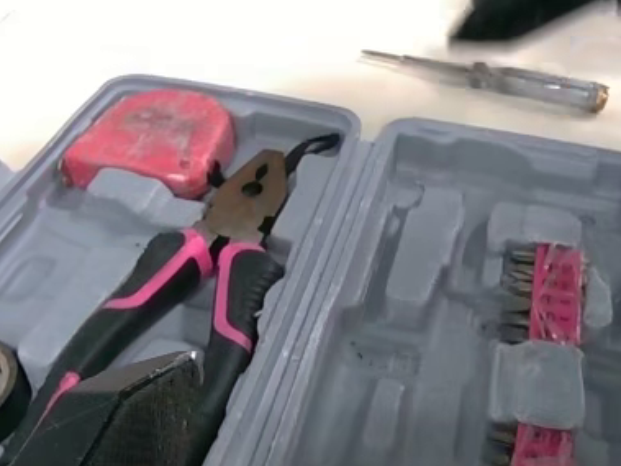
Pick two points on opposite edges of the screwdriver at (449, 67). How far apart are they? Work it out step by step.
Actual span ≈ 13.1 cm
Opposite edges: (363, 49), (605, 100)
Span in pixels = sqrt((605 - 363)^2 + (100 - 49)^2) = 247 px
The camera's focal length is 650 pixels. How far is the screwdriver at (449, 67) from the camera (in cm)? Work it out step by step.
Depth = focal length * actual span / span in pixels = 650 * 13.1 / 247 = 34.5 cm
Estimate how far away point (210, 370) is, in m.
0.198
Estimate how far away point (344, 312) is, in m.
0.215
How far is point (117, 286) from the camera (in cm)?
22.1
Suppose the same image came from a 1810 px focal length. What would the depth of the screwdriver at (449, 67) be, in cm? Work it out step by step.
Depth = focal length * actual span / span in pixels = 1810 * 13.1 / 247 = 96.0 cm
